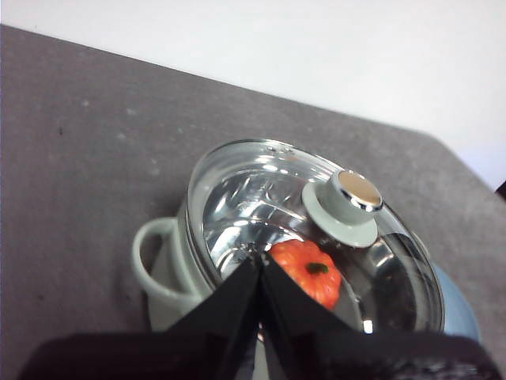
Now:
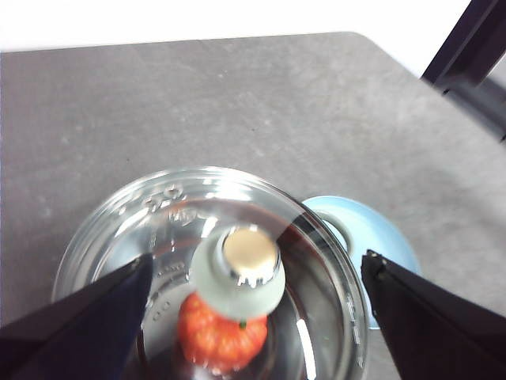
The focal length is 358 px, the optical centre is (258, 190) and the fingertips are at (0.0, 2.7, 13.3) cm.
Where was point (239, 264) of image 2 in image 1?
[350, 191]
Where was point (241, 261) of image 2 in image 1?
[352, 190]
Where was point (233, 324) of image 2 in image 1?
[316, 267]
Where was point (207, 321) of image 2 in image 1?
[291, 261]
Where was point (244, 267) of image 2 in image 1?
[353, 194]
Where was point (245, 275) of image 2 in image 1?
[355, 198]
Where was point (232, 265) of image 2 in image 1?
[344, 189]
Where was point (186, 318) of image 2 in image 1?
[272, 256]
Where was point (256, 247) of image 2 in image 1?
[363, 187]
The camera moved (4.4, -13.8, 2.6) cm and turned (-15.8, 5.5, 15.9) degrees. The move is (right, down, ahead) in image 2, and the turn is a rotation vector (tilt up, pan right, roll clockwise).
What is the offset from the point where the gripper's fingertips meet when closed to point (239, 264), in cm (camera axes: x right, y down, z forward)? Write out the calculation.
Same point in image 1: (350, 191)
Lens distortion: small
With the camera's turn undone = (350, 191) rotated by (15.8, -5.5, -15.9) degrees = (301, 70)
Disparity in y = 70 − 264 = -194 px
Pixels from centre = 70 − 190 = -120 px
Depth = (focal length × move down − pixels from centre × move ahead) / disparity = (358 × (-13.8) − (-120) × 2.6) / (-194) = (-4940.4 − (-312)) / (-194) = -4628.4 / (-194) = 23.9 cm
Right of the camera = (x − centre x) × depth / focal length = (239 − 258) × 23.9 / 358 = -1.3 cm
Down from the camera = (y − centre y) × depth / focal length = (264 − 190) × 23.9 / 358 = 4.9 cm
Offset = (right, down, depth) − fingertips = (-1.3, 4.9, 23.9) − (0.0, 2.7, 13.3) = (-1.3, 2.2, 10.6) cm
Between the fingers? no
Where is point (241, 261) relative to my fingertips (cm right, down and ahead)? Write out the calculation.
Same point in image 1: (352, 190)
Lens distortion: small
With the camera's turn undone = (352, 190) rotated by (15.8, -5.5, -15.9) degrees = (302, 69)
Disparity in y = 69 − 261 = -192 px
Pixels from centre = 69 − 190 = -121 px
Depth = (focal length × move down − pixels from centre × move ahead) / disparity = (358 × (-13.8) − (-121) × 2.6) / (-192) = (-4940.4 − (-314.6)) / (-192) = -4625.8 / (-192) = 24.1 cm
Right of the camera = (x − centre x) × depth / focal length = (241 − 258) × 24.1 / 358 = -1.1 cm
Down from the camera = (y − centre y) × depth / focal length = (261 − 190) × 24.1 / 358 = 4.8 cm
Offset = (right, down, depth) − fingertips = (-1.1, 4.8, 24.1) − (0.0, 2.7, 13.3) = (-1.1, 2.1, 10.8) cm
Between the fingers? no
